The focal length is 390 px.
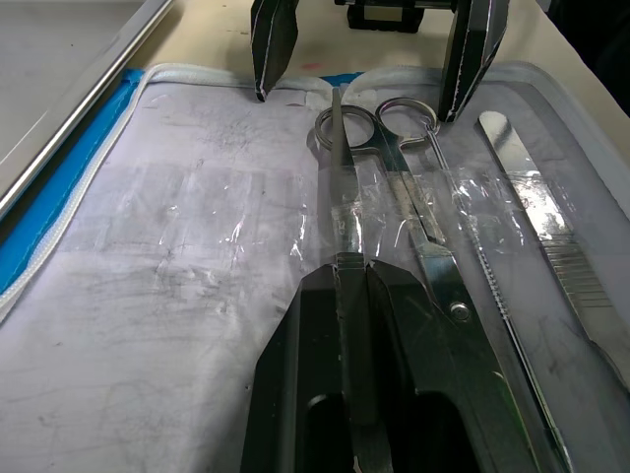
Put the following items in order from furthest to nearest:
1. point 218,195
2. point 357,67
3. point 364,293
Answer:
point 357,67 → point 218,195 → point 364,293

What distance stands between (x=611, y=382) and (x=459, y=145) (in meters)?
0.082

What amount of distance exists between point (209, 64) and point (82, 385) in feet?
0.514

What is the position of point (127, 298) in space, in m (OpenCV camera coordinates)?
(-0.048, 0.016, 0.098)

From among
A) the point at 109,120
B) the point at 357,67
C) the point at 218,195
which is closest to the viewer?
the point at 218,195

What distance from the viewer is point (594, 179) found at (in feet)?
0.399

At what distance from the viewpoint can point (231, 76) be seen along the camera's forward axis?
163 mm

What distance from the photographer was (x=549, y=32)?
19.3cm

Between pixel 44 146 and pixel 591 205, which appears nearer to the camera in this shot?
pixel 591 205

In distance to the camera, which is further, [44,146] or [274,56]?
[274,56]

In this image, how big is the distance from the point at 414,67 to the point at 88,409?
170 millimetres

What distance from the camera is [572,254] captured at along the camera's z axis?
0.343ft

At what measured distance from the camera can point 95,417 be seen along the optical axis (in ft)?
0.265

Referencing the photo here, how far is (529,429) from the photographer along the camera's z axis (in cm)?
7.9

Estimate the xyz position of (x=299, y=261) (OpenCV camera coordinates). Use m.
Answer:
(-0.004, 0.007, 0.106)

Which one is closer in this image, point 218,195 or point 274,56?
point 218,195

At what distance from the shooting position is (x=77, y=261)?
10.3 cm

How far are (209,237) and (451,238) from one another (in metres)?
0.069

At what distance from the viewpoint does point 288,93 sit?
158 millimetres

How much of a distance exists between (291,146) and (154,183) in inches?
1.87

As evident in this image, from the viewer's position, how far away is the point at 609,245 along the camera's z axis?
10.6 centimetres

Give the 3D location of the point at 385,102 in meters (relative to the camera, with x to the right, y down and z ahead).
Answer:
(0.027, -0.052, 0.152)

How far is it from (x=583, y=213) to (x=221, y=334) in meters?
0.108
